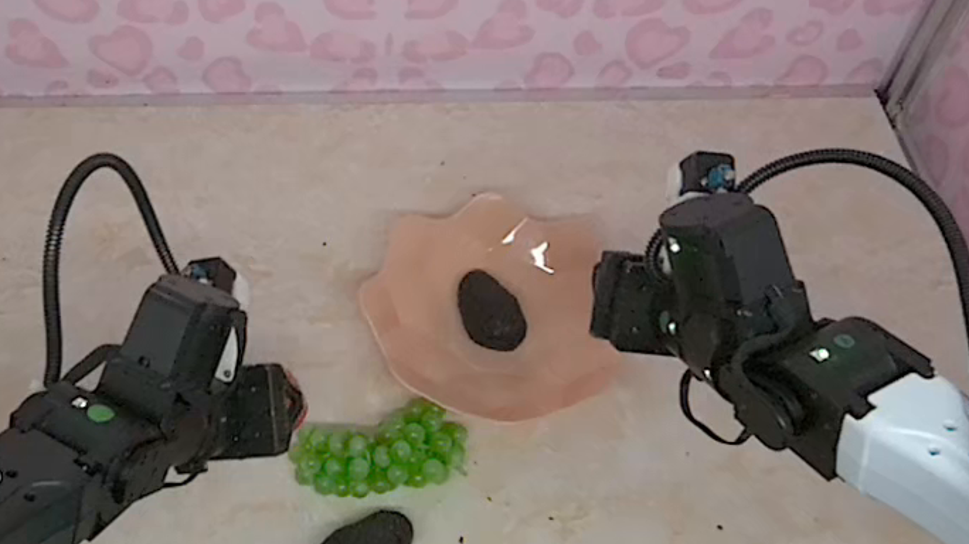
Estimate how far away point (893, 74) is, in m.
1.24
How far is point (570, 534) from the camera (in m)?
0.91
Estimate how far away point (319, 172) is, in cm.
118.0
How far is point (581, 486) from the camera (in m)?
0.93
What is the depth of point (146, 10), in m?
1.17
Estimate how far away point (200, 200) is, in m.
1.14
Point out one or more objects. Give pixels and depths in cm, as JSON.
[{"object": "green fake grape bunch", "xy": [417, 442], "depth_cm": 91.1}, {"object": "dark avocado in bowl", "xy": [488, 308], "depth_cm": 99.9}]
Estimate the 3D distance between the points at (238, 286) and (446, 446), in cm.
24.6
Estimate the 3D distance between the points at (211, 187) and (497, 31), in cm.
36.8
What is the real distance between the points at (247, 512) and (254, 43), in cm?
53.8
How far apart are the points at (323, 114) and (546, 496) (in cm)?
50.6
